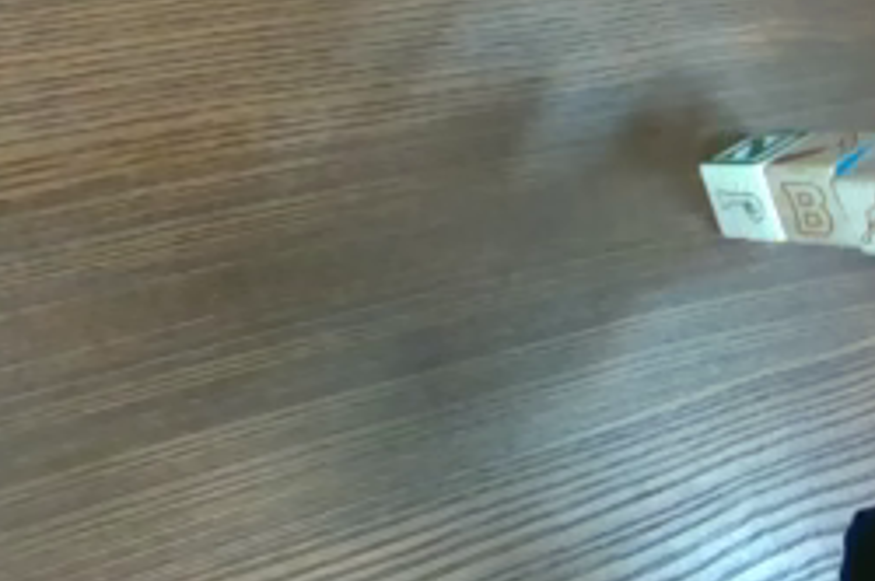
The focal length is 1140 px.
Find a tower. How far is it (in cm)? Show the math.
Position in the image: (845, 194)
Edges: (843, 245), (846, 133)
Span in pixels = sqrt((846 - 843)**2 + (245 - 133)**2) = 112 px
Actual span ~ 3.7 cm
Depth = focal length * actual span / span in pixels = 1140 * 3.7 / 112 = 37.7 cm
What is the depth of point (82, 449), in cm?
32.6
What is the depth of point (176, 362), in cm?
33.7
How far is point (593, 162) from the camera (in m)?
0.40
